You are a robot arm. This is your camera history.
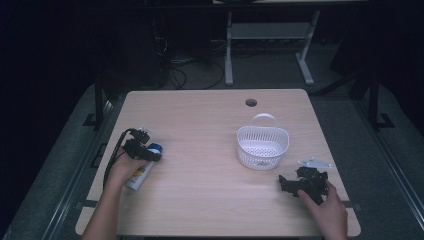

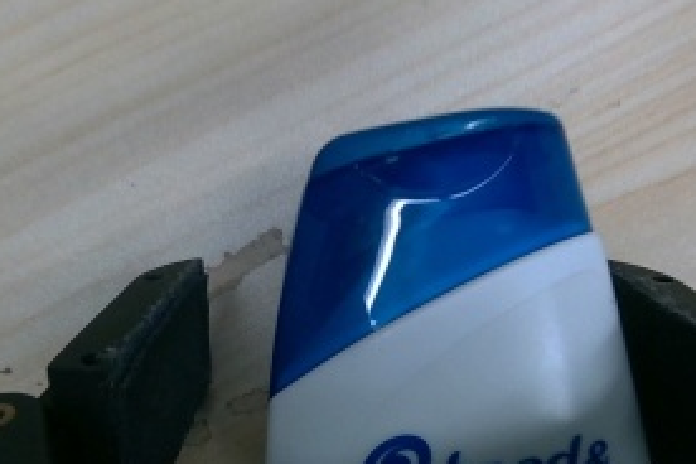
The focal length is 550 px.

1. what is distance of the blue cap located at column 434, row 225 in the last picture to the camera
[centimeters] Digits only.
8
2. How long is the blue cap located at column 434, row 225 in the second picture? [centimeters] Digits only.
5
